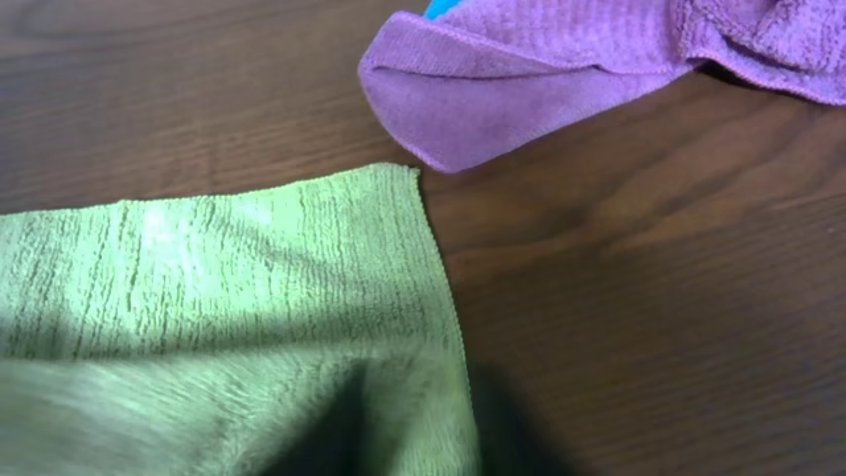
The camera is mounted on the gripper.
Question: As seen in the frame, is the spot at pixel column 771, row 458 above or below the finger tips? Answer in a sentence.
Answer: In the frame, the spot at pixel column 771, row 458 is below the finger tips.

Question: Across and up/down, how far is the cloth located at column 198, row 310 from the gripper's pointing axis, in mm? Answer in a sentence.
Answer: To line the gripper up with the cloth located at column 198, row 310 in its own frame, it should move 97 millimeters left and 36 millimeters down.

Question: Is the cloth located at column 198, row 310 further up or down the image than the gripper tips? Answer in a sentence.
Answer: The cloth located at column 198, row 310 is further up in the image.

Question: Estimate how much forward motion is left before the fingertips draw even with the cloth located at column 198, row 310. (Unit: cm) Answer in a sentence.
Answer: Along the tool axis, the cloth located at column 198, row 310 sits beyond the tool tip by 8.4 centimeters.

